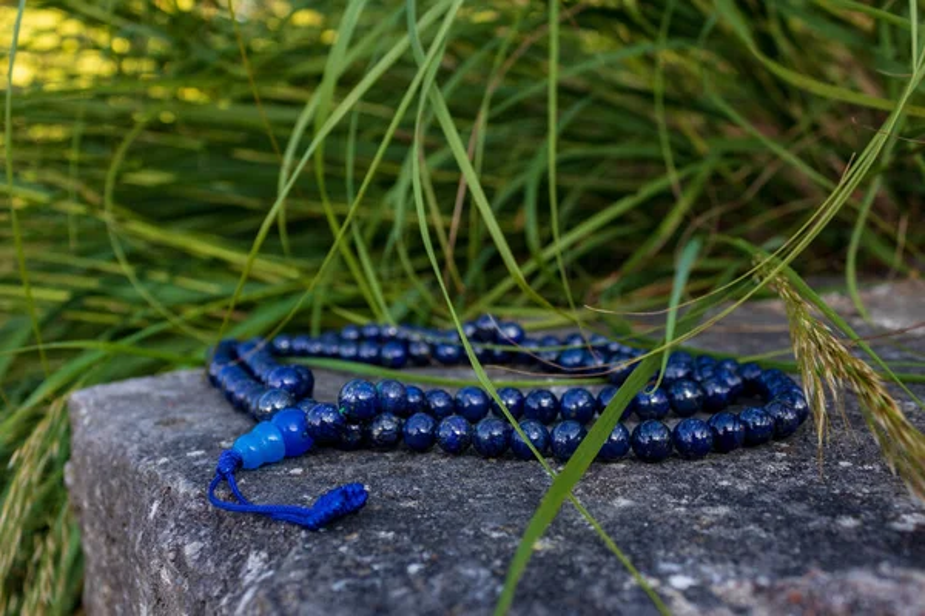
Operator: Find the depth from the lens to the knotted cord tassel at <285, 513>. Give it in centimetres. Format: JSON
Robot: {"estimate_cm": 24.7}
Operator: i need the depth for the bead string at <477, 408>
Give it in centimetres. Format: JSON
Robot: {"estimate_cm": 29.6}
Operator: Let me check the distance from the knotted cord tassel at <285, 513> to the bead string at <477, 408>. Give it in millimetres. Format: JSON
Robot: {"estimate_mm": 64}
